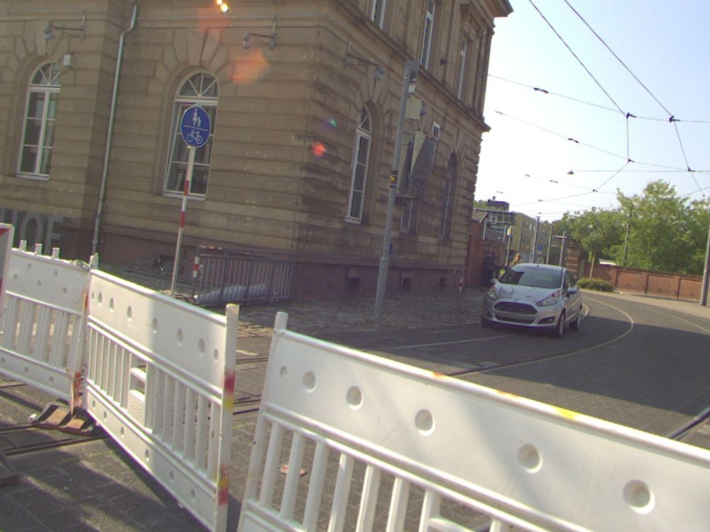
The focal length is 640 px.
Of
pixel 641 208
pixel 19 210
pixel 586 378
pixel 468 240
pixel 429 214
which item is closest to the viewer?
pixel 586 378

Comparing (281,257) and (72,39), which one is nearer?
(281,257)

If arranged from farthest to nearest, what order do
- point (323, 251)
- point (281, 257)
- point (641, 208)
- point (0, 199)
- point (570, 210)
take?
point (641, 208) → point (570, 210) → point (0, 199) → point (323, 251) → point (281, 257)

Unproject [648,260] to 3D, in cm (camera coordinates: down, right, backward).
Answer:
(-48, 2655, -5686)

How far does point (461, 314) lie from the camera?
14792mm

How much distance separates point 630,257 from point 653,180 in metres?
6.99

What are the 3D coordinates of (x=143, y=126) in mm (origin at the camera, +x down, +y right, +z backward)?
(-2979, -4675, -14488)

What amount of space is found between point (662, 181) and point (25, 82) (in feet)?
177

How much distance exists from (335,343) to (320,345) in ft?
1.08

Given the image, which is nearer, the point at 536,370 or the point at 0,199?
the point at 536,370

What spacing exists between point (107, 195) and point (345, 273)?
5.68 metres

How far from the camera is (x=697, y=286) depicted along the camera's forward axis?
4853 cm

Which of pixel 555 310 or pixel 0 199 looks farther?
pixel 0 199

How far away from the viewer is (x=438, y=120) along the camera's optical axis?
62.1 ft

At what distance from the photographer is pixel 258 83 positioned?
1315 cm

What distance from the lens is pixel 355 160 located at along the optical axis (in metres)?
15.2

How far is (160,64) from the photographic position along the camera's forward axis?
46.8ft

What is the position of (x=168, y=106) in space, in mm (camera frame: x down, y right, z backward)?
(-3389, -4093, -14359)

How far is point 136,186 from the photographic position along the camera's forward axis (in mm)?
14530

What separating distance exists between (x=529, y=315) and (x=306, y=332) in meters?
5.21

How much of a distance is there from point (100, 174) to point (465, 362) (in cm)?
1000

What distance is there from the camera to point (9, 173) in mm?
15748

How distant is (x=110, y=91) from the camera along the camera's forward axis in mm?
14691
